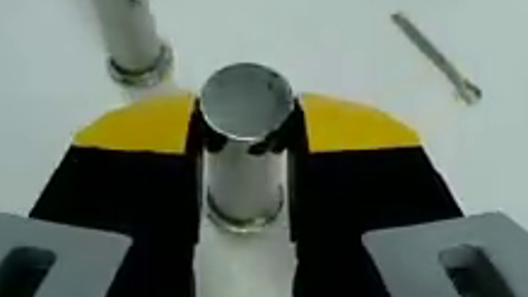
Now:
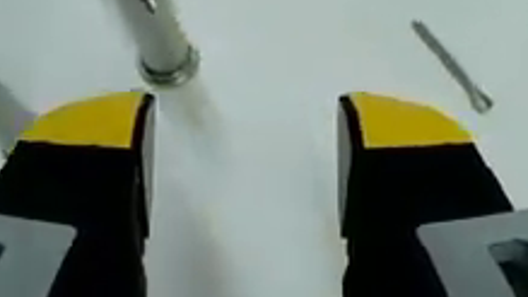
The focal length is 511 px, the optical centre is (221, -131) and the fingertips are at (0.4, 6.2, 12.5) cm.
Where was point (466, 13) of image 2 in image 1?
[441, 3]
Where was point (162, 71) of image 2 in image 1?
[134, 70]
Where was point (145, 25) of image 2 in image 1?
[117, 20]
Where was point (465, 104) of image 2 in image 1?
[449, 95]
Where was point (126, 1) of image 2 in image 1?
out of view
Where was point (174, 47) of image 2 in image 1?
[146, 44]
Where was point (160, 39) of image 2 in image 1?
[131, 36]
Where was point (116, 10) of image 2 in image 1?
[84, 3]
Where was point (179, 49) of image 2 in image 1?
[152, 47]
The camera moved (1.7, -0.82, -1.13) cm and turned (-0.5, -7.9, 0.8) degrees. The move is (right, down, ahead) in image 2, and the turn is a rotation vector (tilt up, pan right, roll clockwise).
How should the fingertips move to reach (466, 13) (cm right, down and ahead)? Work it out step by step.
Same point in image 1: (441, 3)
Lens distortion: too large to triangulate
Depth: about 20.3 cm
Right of the camera: about 10.9 cm
Down from the camera: about 6.4 cm
Offset = (right, down, depth) - fingertips = (10.9, 6.4, 20.3) - (0.4, 6.2, 12.5) = (10.5, 0.2, 7.8) cm
Is that point where the fingertips would close? no
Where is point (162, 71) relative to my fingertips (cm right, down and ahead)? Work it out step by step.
Same point in image 1: (134, 70)
Lens distortion: large, but it mostly cancels out here
Without the rotation = (134, 70) rotated by (0.5, 7.9, -0.8) degrees = (208, 63)
Parallax in x = 208 - 162 = 46 px
Pixels from centre = 208 - 221 = -13 px
Depth = (focal length * move right - pixels from centre * move ahead) / parallax = (511 * 1.7 - (-13) * (-1.13)) / 46 = (868.7 - 14.69) / 46 = 854.01 / 46 = 18.6 cm
Right of the camera: about -2.3 cm
Down from the camera: about 7.8 cm
Offset = (right, down, depth) - fingertips = (-2.3, 7.8, 18.6) - (0.4, 6.2, 12.5) = (-2.7, 1.6, 6.1) cm
Is that point where the fingertips would close? no
